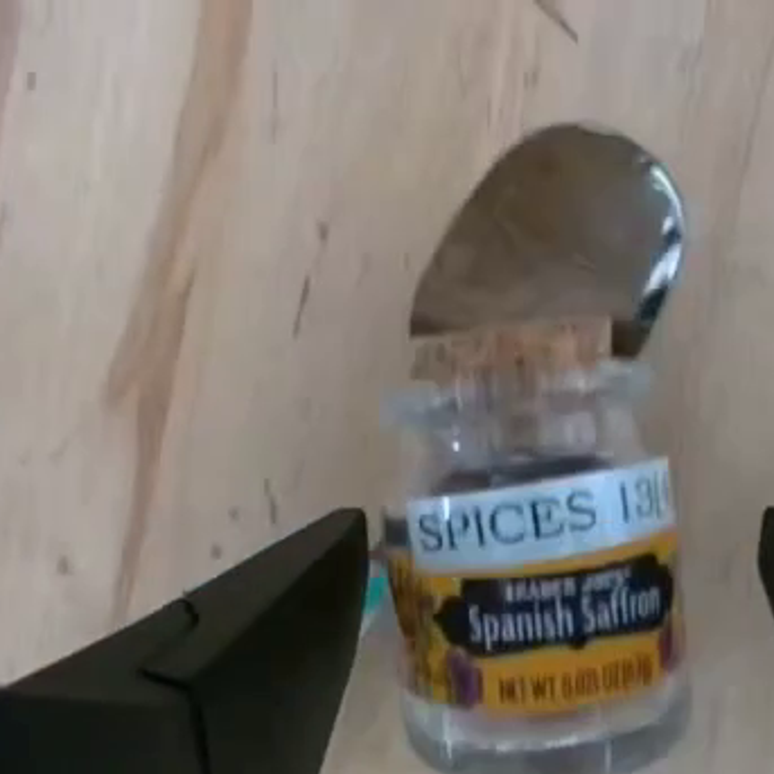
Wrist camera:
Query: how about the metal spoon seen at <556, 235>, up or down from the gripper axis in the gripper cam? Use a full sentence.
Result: From the wrist cam's viewpoint, getting the tool on the metal spoon seen at <556, 235> means going up.
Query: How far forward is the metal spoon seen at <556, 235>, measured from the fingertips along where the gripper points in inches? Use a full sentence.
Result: Along where the gripper points, the separation between its tips and the metal spoon seen at <556, 235> is 0.7 in.
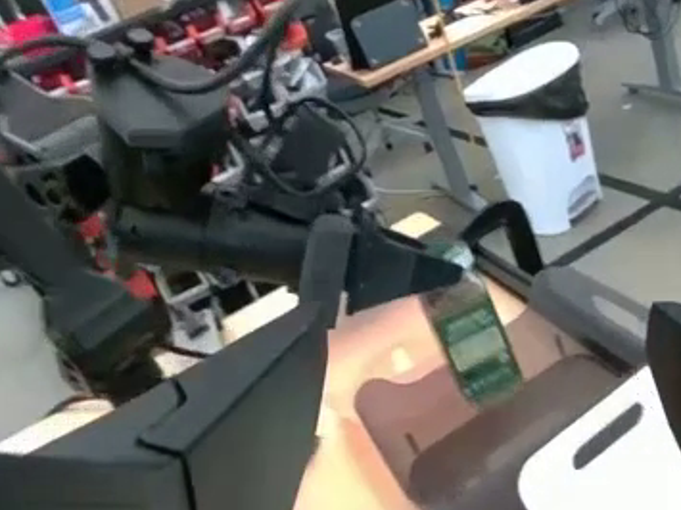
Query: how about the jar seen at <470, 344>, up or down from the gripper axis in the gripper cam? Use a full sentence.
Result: From the wrist cam's viewpoint, getting the tool on the jar seen at <470, 344> means going down.
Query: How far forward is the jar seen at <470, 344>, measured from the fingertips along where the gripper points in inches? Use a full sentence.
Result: Along where the gripper points, the separation between its tips and the jar seen at <470, 344> is 10.0 in.
